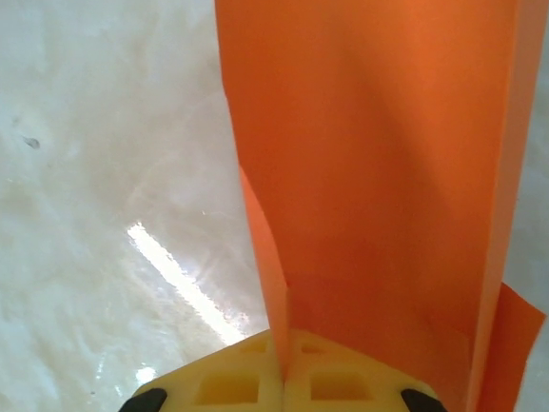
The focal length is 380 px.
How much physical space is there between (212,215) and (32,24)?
0.091 metres

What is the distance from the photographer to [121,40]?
0.124 m

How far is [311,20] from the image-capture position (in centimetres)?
11.2

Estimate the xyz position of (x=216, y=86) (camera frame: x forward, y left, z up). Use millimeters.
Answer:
(119, 18, 38)

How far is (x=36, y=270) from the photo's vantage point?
0.451ft

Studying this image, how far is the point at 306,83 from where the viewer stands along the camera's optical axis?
11.5cm

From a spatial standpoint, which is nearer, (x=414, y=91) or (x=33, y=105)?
(x=414, y=91)

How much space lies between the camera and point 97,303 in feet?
0.439

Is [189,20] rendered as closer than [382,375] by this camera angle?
No

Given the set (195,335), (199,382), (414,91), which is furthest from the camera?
(195,335)

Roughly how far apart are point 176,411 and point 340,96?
3.63 inches

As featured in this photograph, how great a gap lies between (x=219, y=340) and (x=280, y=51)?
0.095 meters

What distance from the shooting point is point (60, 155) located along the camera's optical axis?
13.2 cm

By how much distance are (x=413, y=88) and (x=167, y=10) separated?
3.17 inches

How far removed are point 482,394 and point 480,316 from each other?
2.5 centimetres

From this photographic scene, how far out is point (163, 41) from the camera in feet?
0.396

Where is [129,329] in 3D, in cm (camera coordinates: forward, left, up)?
(13.2, 5.1, -4.4)

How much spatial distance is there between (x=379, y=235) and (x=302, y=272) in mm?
27

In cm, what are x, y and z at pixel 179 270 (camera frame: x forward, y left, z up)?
(12.6, 3.2, -2.2)

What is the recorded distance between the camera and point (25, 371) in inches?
5.61

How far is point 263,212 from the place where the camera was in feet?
0.394

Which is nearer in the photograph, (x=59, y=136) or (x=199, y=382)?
(x=199, y=382)

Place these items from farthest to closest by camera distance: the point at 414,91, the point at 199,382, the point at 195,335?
the point at 195,335 → the point at 414,91 → the point at 199,382
